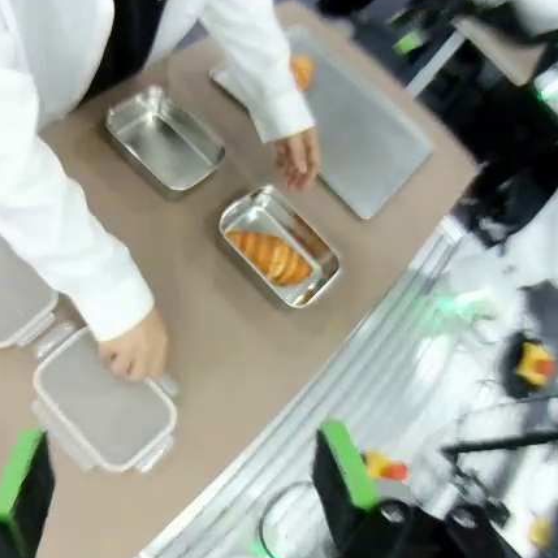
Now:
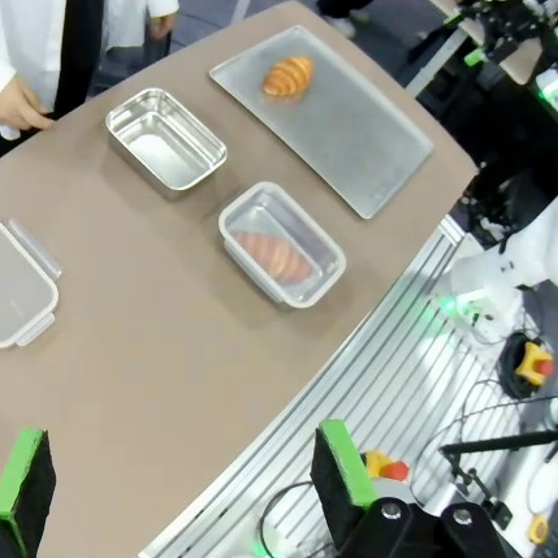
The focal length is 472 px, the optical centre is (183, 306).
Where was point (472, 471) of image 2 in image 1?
[471, 471]
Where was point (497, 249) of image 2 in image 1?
[497, 249]
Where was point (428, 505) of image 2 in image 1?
[427, 505]
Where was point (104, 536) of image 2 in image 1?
[104, 536]
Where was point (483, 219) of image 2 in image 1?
[482, 219]
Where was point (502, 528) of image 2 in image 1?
[501, 528]
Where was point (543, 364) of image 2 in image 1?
[542, 364]
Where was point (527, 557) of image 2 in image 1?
[526, 557]
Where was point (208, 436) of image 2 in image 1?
[208, 436]
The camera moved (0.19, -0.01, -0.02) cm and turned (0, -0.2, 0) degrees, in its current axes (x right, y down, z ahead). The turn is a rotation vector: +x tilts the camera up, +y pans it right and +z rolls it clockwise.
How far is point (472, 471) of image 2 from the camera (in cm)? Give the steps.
Match in image 1: (471, 471)
Lens distortion: too large to triangulate
Depth by eye ≈ 79.4 cm
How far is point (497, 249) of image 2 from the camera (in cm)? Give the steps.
Match in image 1: (497, 249)
Lens distortion: too large to triangulate
Depth by eye ≈ 82.7 cm
